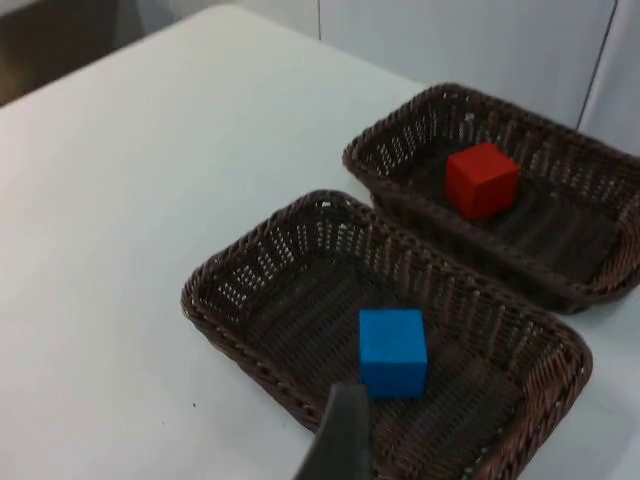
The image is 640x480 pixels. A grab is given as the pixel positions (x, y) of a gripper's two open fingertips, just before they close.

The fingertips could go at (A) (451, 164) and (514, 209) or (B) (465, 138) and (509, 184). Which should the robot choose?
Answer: A

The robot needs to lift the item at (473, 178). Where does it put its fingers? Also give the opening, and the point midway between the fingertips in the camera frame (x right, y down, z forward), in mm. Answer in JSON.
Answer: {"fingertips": [[438, 177], [522, 196]], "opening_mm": 84, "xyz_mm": [161, -70, 612]}

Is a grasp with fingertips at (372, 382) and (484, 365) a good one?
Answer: No

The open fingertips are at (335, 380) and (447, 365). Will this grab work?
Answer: Yes

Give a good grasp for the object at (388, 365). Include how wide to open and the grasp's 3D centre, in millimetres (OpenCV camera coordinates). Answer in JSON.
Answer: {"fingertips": [[345, 359], [434, 357]], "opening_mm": 70, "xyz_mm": [57, 80, 484]}

